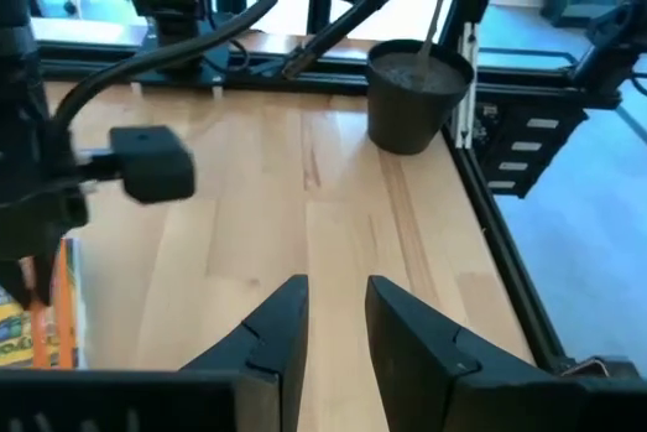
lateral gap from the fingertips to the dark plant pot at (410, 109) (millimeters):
105 to the right
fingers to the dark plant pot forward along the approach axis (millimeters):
352
